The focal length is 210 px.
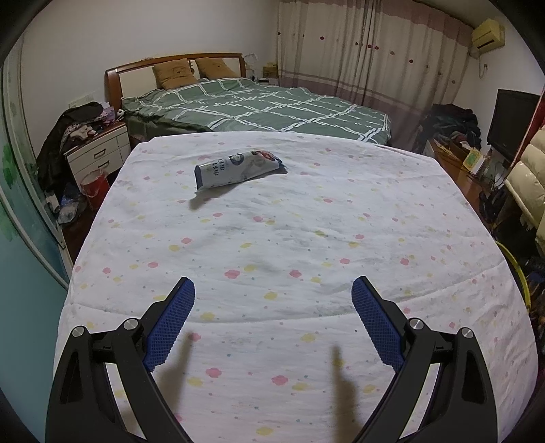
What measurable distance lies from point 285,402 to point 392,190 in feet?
0.98

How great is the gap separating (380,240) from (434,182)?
26.4cm

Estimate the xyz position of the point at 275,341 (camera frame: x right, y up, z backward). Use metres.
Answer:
(0.003, -0.076, -0.121)

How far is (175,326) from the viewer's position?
0.09 m

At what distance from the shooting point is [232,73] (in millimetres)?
2035

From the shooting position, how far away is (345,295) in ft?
0.49

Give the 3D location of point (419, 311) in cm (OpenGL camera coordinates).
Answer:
(13.0, -7.6, -13.7)

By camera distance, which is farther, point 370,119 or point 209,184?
point 370,119

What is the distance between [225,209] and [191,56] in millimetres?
2519

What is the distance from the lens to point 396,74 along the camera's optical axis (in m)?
1.84

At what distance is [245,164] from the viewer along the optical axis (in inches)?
9.36

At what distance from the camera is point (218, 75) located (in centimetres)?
191.7

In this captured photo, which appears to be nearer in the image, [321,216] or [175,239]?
[175,239]

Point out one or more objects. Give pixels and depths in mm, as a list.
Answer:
- flowered worktop (307, 239): 190 mm

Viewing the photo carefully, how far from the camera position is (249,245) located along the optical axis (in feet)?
0.59

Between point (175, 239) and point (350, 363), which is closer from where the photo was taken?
point (350, 363)

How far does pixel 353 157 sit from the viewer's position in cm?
31.7

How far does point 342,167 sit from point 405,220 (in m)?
0.12
